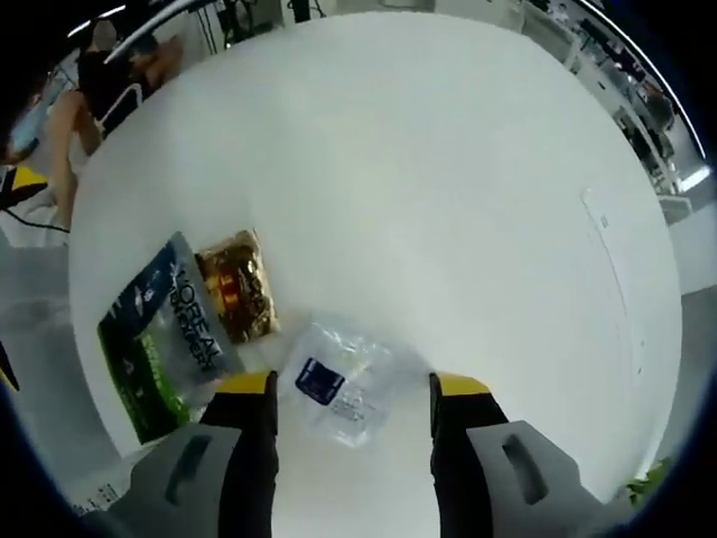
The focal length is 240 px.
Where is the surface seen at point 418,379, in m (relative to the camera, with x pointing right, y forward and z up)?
(0.036, 0.120, -0.061)

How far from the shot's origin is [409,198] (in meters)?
0.142

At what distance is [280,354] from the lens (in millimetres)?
122

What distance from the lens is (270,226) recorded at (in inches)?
5.41

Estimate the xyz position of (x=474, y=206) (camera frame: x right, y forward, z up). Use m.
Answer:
(0.081, 0.142, 0.043)

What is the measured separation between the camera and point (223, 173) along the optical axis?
0.146 m

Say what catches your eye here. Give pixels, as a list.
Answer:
- clear sachet (336, 387)

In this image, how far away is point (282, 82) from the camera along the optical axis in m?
0.169

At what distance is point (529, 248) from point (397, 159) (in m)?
0.114

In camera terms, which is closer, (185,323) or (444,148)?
(185,323)

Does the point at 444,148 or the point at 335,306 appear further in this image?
the point at 444,148

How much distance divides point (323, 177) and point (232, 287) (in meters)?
0.089

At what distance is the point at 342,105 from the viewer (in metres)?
0.160

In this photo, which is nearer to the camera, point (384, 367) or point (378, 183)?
point (384, 367)

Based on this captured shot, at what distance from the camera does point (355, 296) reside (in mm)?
130

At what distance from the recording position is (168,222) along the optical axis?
5.46 inches

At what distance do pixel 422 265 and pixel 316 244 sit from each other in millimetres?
63

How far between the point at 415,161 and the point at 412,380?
140 millimetres
